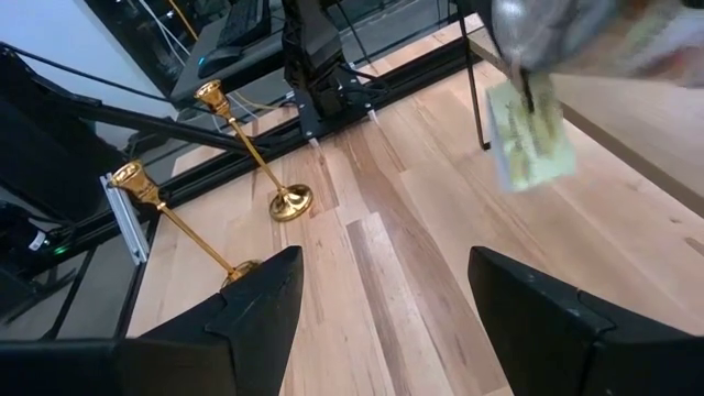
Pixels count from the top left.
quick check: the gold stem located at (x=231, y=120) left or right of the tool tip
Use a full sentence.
For alignment with the gold stem located at (x=231, y=120), the direction of travel is left.
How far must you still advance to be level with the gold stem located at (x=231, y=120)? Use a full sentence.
Measured along the approach axis, the fingertips are short of the gold stem located at (x=231, y=120) by 316 millimeters.
